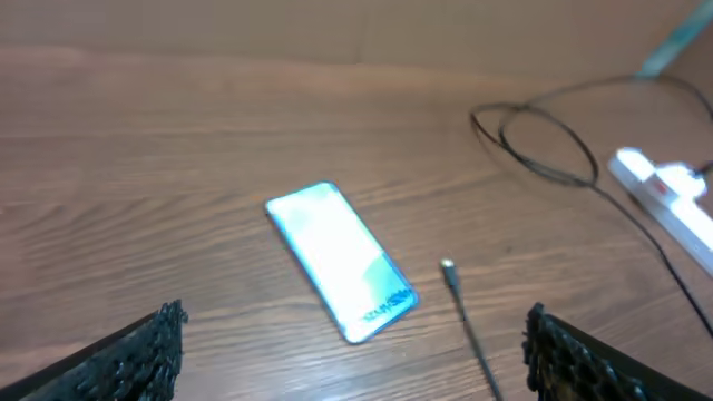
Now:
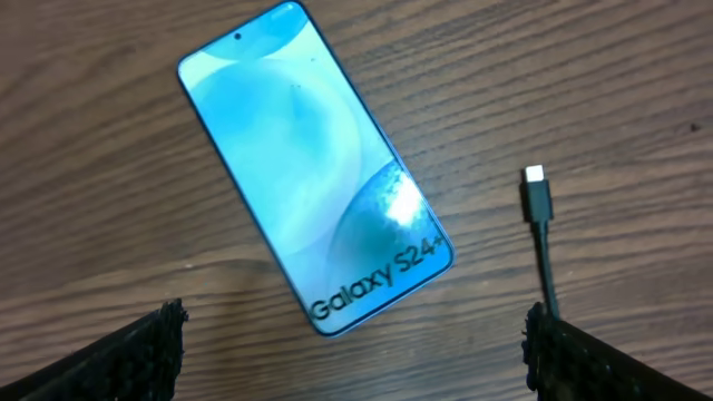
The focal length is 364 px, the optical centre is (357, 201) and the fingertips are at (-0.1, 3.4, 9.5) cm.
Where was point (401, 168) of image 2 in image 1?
[386, 258]
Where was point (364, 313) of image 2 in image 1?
[375, 329]
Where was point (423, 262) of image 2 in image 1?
[404, 301]
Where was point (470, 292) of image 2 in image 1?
[428, 321]
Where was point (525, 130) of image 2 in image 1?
[437, 247]
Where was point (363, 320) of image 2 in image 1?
[374, 334]
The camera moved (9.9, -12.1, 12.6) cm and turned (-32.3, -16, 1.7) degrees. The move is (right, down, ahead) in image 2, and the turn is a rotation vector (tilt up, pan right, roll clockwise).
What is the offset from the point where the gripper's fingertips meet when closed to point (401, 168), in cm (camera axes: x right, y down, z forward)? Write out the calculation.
Same point in image 1: (386, 258)
Lens distortion: small
Corrected for the turn = (386, 258) rotated by (32.3, 16, -1.7) degrees = (502, 36)
Disparity in y = 36 − 168 = -132 px
Pixels from centre = 36 − 201 = -165 px
Depth = (focal length × move down − pixels from centre × move ahead) ÷ disparity = (364 × (-12.1) − (-165) × 12.6) ÷ (-132) = (-4404.4 − (-2079)) ÷ (-132) = -2325.4 ÷ (-132) = 17.6 cm
Right of the camera = (x − centre x) × depth ÷ focal length = (401 − 357) × 17.6 ÷ 364 = 2.1 cm
Down from the camera = (y − centre y) × depth ÷ focal length = (168 − 201) × 17.6 ÷ 364 = -1.6 cm
Offset = (right, down, depth) − fingertips = (2.1, -1.6, 17.6) − (-0.1, 3.4, 9.5) = (2.2, -5.0, 8.1) cm
Would the fingertips close on that exact spot? no
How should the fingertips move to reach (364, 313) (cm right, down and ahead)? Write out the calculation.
Same point in image 1: (375, 329)
Lens distortion: small
Corrected for the turn = (375, 329) rotated by (32.3, 16, -1.7) degrees = (482, 115)
Disparity in y = 115 − 313 = -198 px
Pixels from centre = 115 − 201 = -86 px
Depth = (focal length × move down − pixels from centre × move ahead) ÷ disparity = (364 × (-12.1) − (-86) × 12.6) ÷ (-198) = (-4404.4 − (-1083.6)) ÷ (-198) = -3320.8 ÷ (-198) = 16.8 cm
Right of the camera = (x − centre x) × depth ÷ focal length = (364 − 357) × 16.8 ÷ 364 = 0.3 cm
Down from the camera = (y − centre y) × depth ÷ focal length = (313 − 201) × 16.8 ÷ 364 = 5.2 cm
Offset = (right, down, depth) − fingertips = (0.3, 5.2, 16.8) − (-0.1, 3.4, 9.5) = (0.4, 1.8, 7.3) cm
Would the fingertips close on that exact spot? no
